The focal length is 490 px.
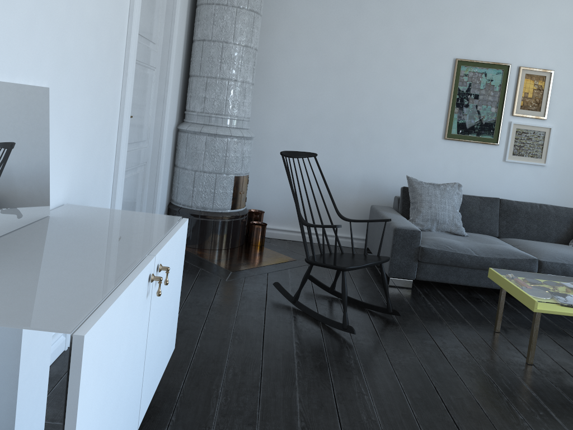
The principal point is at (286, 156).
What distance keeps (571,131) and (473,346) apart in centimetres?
305

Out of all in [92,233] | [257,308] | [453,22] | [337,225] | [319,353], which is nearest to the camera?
[319,353]

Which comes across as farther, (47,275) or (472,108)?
(47,275)

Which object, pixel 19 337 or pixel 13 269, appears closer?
pixel 19 337

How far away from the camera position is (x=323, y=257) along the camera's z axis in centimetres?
307

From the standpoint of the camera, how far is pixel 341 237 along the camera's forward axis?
505cm

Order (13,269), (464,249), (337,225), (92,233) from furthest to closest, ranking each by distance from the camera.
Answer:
(92,233) > (13,269) > (464,249) > (337,225)

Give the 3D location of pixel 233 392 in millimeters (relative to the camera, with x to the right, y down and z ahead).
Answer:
(-235, 1048, 2189)

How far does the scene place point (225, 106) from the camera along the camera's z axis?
171 inches

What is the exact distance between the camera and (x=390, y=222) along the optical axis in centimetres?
409

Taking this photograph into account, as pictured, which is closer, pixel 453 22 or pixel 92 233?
pixel 453 22

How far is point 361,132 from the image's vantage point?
499cm

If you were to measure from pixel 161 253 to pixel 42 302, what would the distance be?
7075mm

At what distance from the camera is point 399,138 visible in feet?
16.4

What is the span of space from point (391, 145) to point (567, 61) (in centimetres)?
195

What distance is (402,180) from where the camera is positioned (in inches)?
198

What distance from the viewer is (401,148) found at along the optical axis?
501 cm

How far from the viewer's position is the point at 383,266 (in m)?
3.28

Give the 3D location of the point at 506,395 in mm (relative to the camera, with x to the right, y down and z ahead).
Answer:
(1093, 1188, 2452)

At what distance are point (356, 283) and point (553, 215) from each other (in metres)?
2.15

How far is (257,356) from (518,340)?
1758 mm

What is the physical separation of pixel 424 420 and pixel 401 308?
1.34m

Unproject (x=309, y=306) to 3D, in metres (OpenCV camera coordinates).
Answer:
(0.16, 1.01, 3.31)
